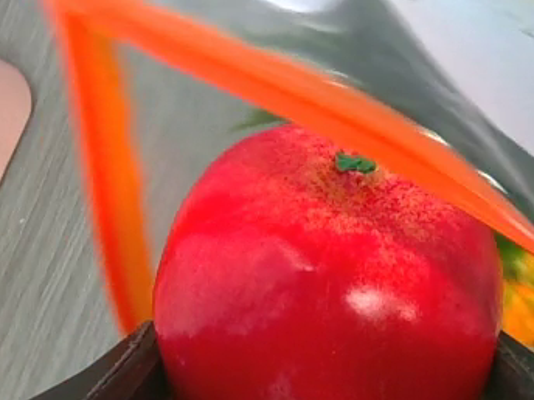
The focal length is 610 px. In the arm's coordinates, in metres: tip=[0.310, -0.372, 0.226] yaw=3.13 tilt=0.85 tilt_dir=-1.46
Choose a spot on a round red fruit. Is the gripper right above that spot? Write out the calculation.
Round red fruit: at (328, 300)
Spot straight below the gripper: (329, 338)
Gap right in the image ≈ 0.007 m
Gap up in the image ≈ 0.014 m
Image right, in the arm's axes = (cos(yaw), sin(yaw)) = (cos(3.13), sin(3.13)) = (-1.000, 0.012)
Image up, in the arm's axes = (-sin(yaw), cos(yaw)) = (-0.012, -1.000)
Move = gap right · image right + gap up · image up = 0.007 · (-1.000, 0.012) + 0.014 · (-0.012, -1.000) = (-0.007, -0.014) m
Target = tip + move = (0.310, -0.372) + (-0.007, -0.014) = (0.303, -0.386) m
Length of the move = √((-0.007)² + (-0.014)²) = 0.016 m
Lined up (within 0.02 m)? 0.016 < 0.02, so yes
